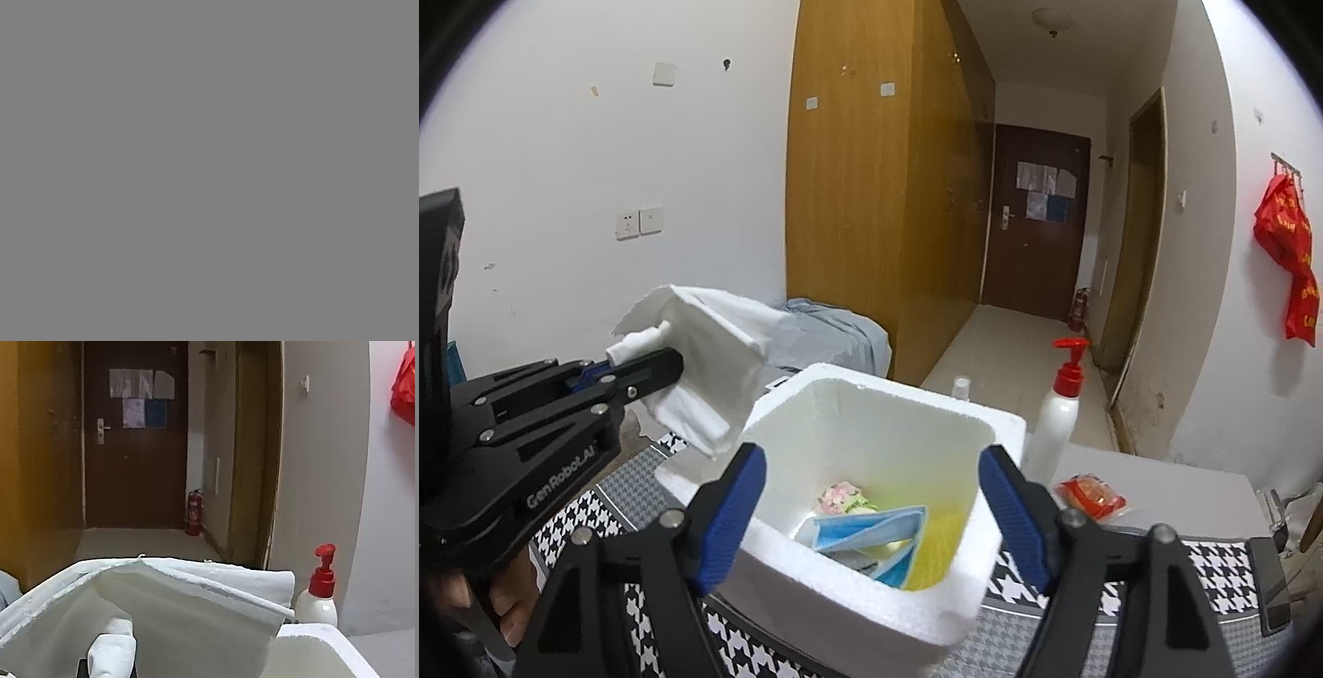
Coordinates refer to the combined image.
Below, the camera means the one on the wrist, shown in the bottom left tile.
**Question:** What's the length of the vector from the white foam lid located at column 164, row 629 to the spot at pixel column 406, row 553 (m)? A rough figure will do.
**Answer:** 1.64 m

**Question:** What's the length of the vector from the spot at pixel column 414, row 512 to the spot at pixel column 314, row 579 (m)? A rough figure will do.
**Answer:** 1.33 m

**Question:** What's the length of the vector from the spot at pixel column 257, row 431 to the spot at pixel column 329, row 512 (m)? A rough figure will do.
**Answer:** 1.28 m

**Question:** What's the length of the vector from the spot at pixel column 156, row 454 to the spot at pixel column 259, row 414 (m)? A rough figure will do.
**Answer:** 1.38 m

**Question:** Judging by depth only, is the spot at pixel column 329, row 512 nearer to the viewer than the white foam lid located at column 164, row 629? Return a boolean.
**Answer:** false

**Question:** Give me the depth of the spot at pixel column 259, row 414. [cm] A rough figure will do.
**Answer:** 273 cm

